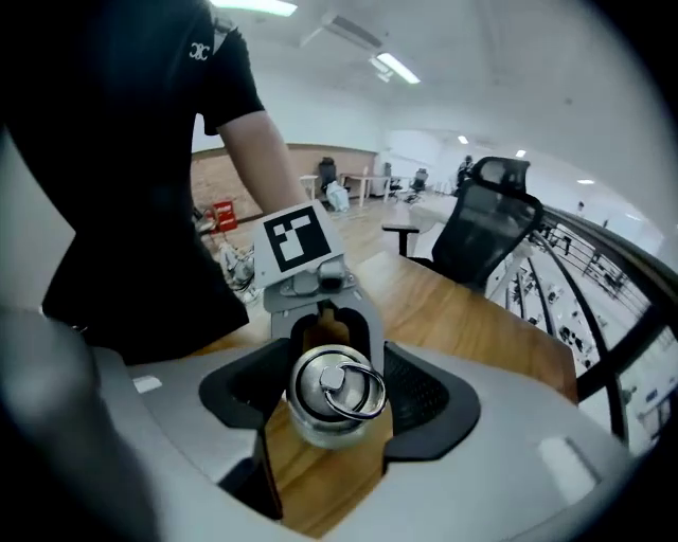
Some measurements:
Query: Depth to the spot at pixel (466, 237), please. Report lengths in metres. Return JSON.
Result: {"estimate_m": 0.699}
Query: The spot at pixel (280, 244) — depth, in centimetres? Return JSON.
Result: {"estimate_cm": 13.0}
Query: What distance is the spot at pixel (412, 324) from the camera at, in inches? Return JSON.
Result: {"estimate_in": 9.6}
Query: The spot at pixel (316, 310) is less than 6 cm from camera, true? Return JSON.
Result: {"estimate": false}
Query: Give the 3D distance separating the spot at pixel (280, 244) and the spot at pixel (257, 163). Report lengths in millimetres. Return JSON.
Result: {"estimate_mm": 162}
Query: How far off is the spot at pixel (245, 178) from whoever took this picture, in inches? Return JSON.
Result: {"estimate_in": 8.2}
